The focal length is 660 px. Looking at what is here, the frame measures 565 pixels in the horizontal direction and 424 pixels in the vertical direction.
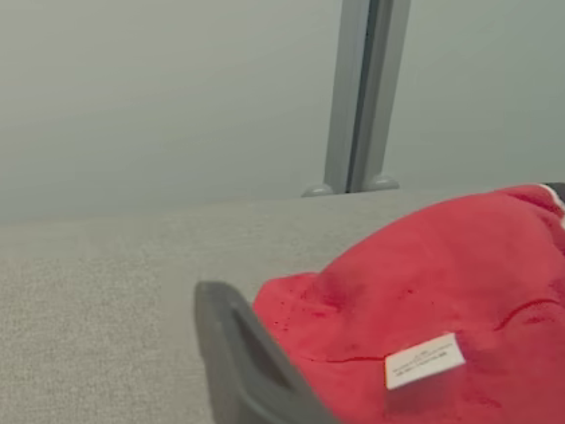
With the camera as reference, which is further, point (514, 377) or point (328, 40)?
point (328, 40)

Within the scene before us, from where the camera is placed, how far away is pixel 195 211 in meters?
0.440

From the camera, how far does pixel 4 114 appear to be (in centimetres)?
60.6

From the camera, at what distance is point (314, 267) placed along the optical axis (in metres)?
0.366

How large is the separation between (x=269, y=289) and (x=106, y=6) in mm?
393

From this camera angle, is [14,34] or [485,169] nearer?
[14,34]

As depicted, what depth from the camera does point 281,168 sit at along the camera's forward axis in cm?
74.8

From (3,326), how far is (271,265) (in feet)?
0.474

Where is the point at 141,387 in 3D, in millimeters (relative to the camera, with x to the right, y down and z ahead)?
(-55, 72, 268)

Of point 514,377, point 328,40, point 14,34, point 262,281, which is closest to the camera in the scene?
point 514,377

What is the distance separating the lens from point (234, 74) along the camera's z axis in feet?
2.222

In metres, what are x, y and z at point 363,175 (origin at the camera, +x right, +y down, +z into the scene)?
(0.084, -0.040, 0.793)

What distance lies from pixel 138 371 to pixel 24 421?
53 mm

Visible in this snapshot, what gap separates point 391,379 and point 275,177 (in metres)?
0.511

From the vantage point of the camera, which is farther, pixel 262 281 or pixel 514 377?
pixel 262 281

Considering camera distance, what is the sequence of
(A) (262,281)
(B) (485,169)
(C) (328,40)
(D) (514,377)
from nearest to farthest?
(D) (514,377) < (A) (262,281) < (C) (328,40) < (B) (485,169)

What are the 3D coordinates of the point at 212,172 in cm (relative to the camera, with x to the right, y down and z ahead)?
(-7.2, -4.1, 71.9)

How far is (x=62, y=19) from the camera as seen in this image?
23.14 inches

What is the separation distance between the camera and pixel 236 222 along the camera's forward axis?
42.3cm

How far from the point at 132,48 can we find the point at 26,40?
4.00 inches

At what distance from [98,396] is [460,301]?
0.141 metres

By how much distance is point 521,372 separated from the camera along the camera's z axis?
0.250 meters

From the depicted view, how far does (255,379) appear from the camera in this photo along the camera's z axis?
0.084 meters
